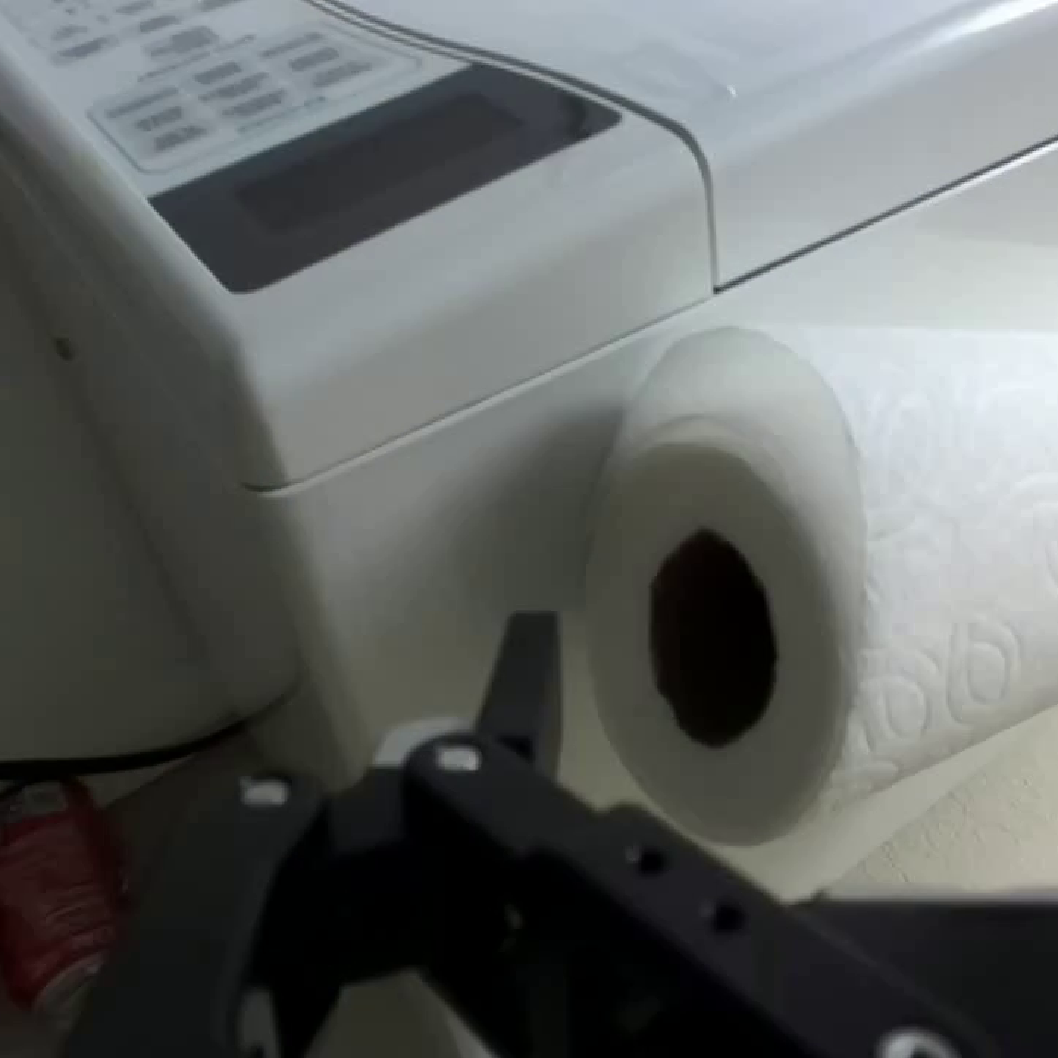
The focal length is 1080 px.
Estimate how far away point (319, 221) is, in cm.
20.0
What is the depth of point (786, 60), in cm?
22.8
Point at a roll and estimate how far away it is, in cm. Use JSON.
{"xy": [917, 509], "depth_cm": 20.0}
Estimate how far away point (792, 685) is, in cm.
20.8
